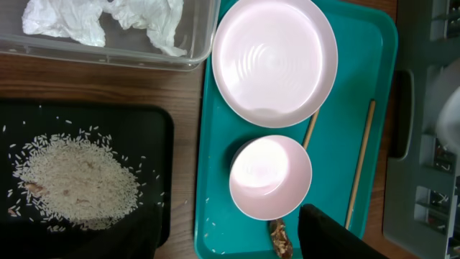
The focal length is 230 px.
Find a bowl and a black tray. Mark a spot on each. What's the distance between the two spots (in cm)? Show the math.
Bowl: pixel (270, 173), depth ≈ 36.0 cm
Black tray: pixel (139, 126), depth ≈ 30.9 cm
Offset across the image ≈ 19.5 cm
Depth offset = 36.0 - 30.9 = 5.1 cm
Total distance = sqrt(offset across the image^2 + depth offset^2) = sqrt(19.5^2 + 5.1^2) = 20.2 cm
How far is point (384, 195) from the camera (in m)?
0.437
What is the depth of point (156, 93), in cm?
31.1
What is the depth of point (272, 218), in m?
0.328
